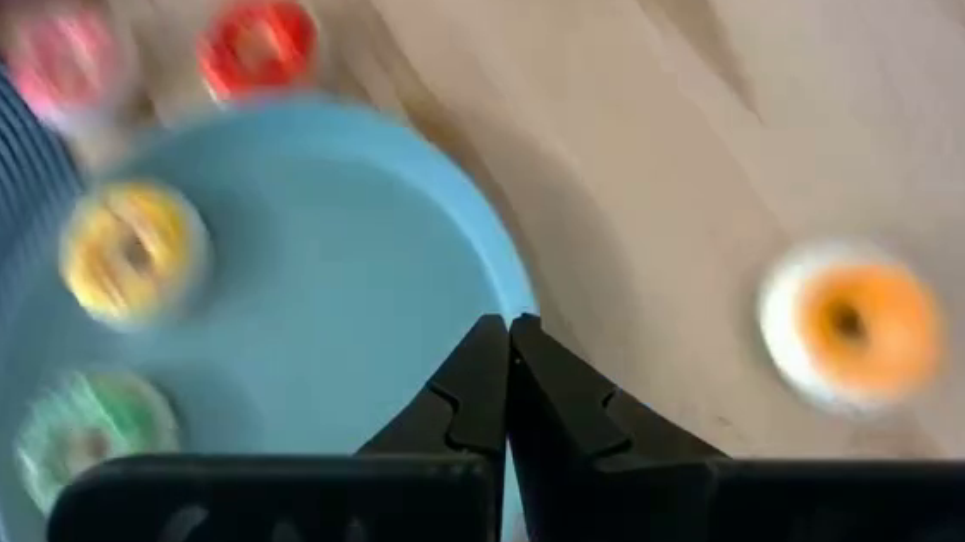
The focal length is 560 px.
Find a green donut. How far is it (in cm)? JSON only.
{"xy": [88, 425], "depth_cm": 18.6}
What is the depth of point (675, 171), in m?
0.192
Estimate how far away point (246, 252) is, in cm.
20.3
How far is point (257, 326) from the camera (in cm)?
19.8
